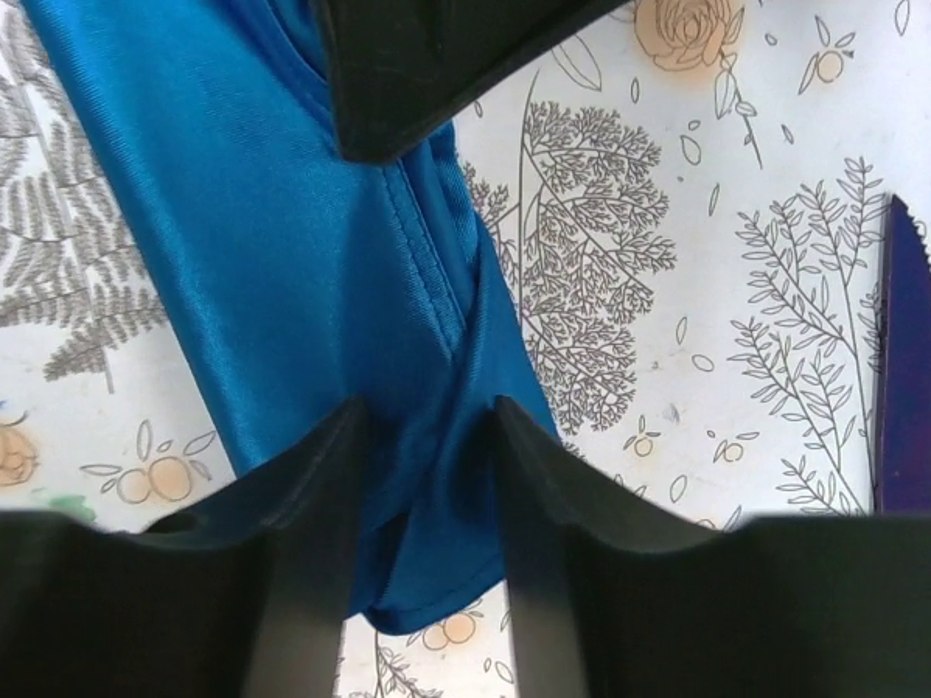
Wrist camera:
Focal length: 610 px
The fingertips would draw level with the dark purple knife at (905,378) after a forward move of 2.4 centimetres.
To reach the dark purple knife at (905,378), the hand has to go right.
